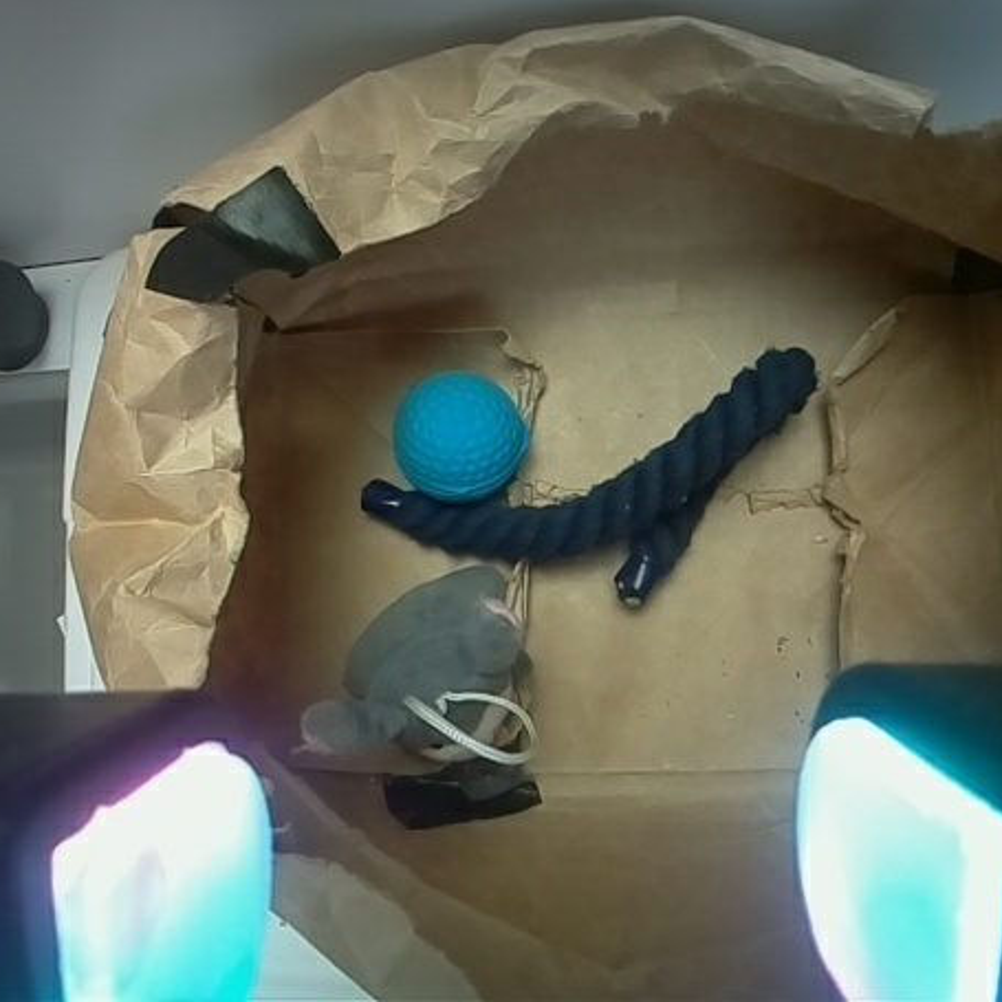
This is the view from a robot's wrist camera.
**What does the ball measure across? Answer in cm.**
Maybe 4.2 cm.

